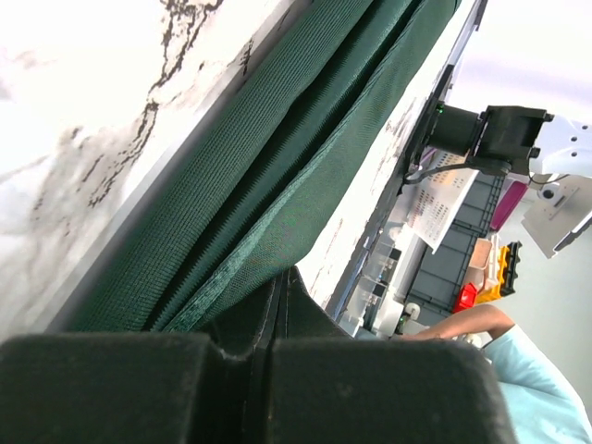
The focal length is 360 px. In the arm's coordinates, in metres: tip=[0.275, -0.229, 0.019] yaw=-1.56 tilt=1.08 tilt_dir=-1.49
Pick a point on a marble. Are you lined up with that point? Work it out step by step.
Marble: pixel (109, 80)
Spot straight below the gripper: (268, 265)
Error right in the picture ≈ -0.041 m
Error up in the picture ≈ 0.096 m
Picture right, in the arm's axes = (cos(yaw), sin(yaw)) = (cos(-1.56), sin(-1.56)) = (0.011, -1.000)
Picture up, in the arm's axes = (-sin(yaw), cos(yaw)) = (1.000, 0.011)
Move = error right · picture right + error up · picture up = -0.041 · (0.011, -1.000) + 0.096 · (1.000, 0.011) = (0.096, 0.042) m
Target = tip + move = (0.275, -0.229) + (0.096, 0.042) = (0.371, -0.187) m
Length of the move = √(0.096² + 0.042²) = 0.105 m
Lined up (within 0.02 m)? 0.105 ≥ 0.02, so no
